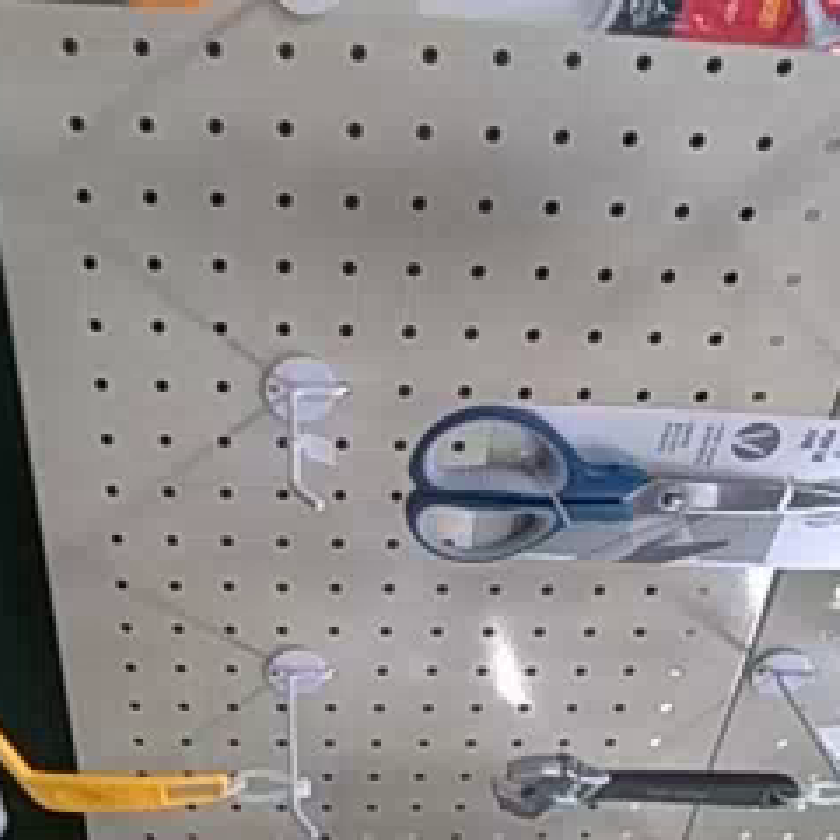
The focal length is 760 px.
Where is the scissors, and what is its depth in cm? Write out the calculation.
Position in the image: (526, 498)
Opposite edges: (414, 484), (834, 484)
Apparent size = 834 − 414 = 420 px
True size ≈ 16.1 cm
Depth = focal length × true size / apparent size = 760 × 16.1 / 420 = 29.1 cm
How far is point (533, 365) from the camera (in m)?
0.359
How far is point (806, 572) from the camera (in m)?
0.413
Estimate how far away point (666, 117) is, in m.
0.313
